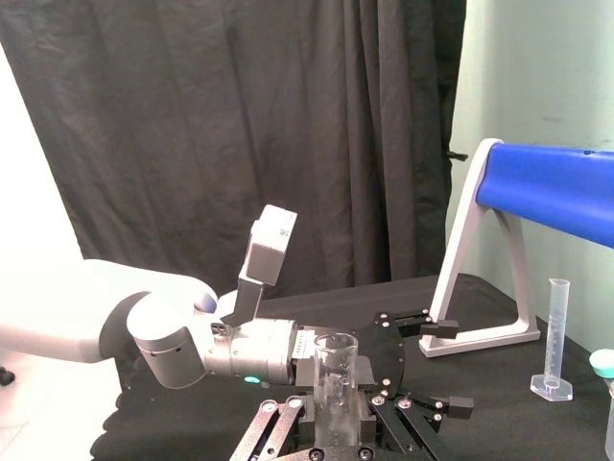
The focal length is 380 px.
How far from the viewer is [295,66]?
1.05 metres

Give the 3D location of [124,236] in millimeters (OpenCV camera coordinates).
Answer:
(-617, 0, 1244)

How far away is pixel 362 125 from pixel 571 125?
0.44 m

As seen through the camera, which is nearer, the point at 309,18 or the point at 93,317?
the point at 93,317

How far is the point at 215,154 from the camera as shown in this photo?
1.14 m

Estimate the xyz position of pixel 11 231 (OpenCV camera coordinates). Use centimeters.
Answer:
(-110.5, -1.7, 137.9)

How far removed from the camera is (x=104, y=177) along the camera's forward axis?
1.18 m

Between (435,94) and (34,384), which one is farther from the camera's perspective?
(34,384)

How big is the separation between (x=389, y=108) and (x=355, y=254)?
411 millimetres

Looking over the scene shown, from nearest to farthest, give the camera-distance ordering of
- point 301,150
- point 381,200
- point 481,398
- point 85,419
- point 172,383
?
point 172,383 → point 481,398 → point 381,200 → point 301,150 → point 85,419

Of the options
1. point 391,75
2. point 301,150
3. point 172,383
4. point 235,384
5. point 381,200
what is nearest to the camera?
point 172,383

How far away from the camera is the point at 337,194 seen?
1.07 meters

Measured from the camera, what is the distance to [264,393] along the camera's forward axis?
47.1cm

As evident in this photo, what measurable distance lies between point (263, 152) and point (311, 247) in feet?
1.08

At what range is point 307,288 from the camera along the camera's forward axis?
125.8 centimetres

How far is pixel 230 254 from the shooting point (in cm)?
124.4

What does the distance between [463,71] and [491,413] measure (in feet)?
3.48

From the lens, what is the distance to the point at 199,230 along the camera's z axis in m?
1.23

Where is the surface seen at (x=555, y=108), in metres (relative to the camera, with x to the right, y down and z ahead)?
(0.531, -0.279, 0.811)

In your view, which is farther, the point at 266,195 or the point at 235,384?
the point at 266,195

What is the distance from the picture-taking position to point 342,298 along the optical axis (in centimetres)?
68.7

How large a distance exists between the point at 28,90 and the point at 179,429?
1.19 meters

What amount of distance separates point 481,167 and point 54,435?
1657 mm
